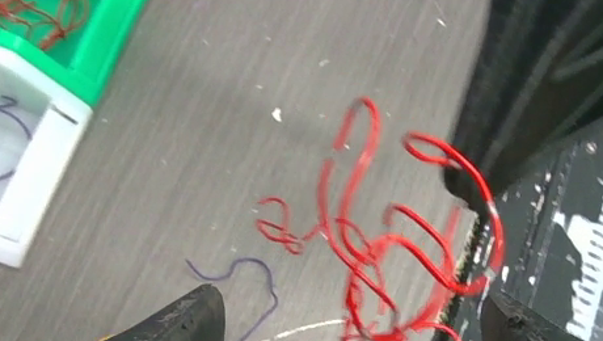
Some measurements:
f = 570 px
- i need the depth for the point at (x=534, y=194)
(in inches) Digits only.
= 19.7
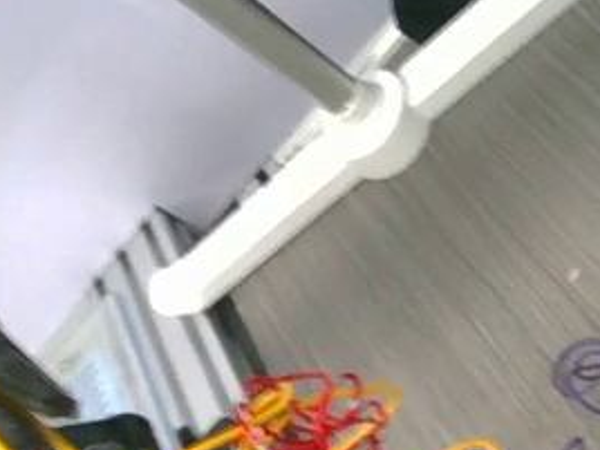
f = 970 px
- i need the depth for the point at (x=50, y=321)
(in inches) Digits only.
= 29.6
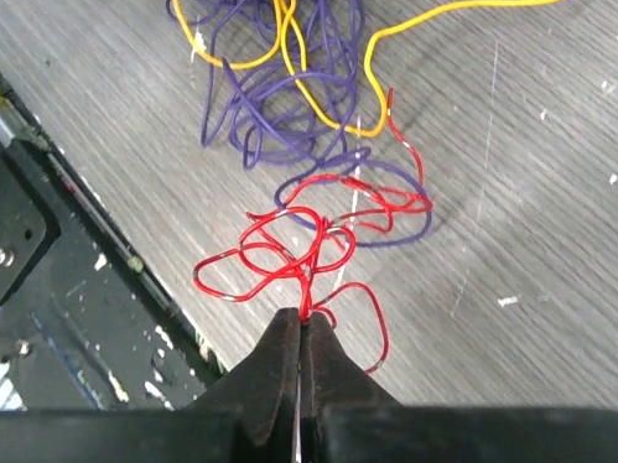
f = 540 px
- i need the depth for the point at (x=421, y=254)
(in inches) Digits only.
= 8.6
